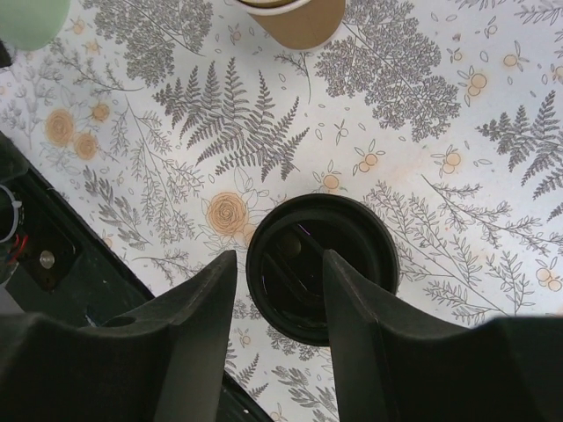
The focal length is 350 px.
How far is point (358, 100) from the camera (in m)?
0.280
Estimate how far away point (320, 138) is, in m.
0.290
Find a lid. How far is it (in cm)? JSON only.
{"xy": [298, 272], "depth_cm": 19.2}
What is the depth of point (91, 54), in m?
0.352
